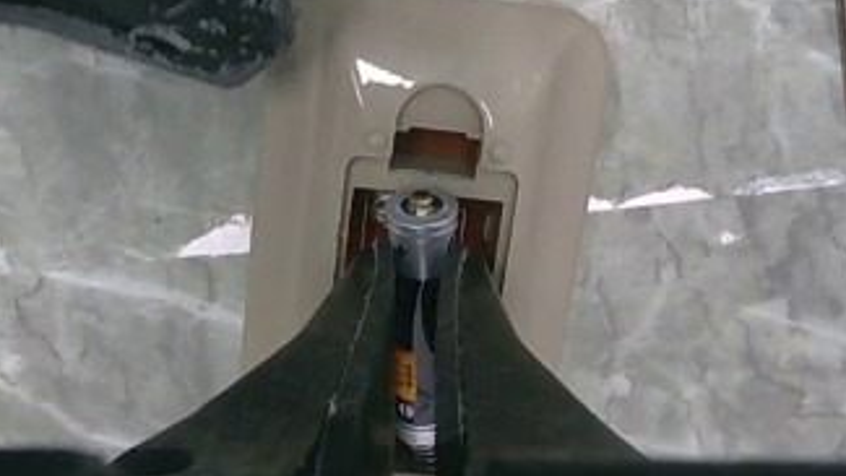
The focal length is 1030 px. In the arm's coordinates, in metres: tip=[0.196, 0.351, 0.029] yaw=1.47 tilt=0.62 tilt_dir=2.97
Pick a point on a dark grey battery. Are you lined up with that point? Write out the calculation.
Dark grey battery: at (423, 219)
Going straight down, the gripper lands at: (419, 274)
Offset right in the image ~ 0.001 m
Offset up in the image ~ 0.010 m
Image right, in the arm's axes = (cos(yaw), sin(yaw)) = (cos(1.47), sin(1.47)) = (0.101, 0.995)
Image up, in the arm's axes = (-sin(yaw), cos(yaw)) = (-0.995, 0.101)
Move = offset right * image right + offset up * image up = 0.001 * (0.101, 0.995) + 0.010 * (-0.995, 0.101) = (-0.010, 0.002) m
Target = tip + move = (0.196, 0.351) + (-0.010, 0.002) = (0.186, 0.353) m
Distance to move = sqrt((-0.010)**2 + 0.002**2) = 0.010 m
Lined up (within 0.02 m)? 0.010 < 0.02, so yes
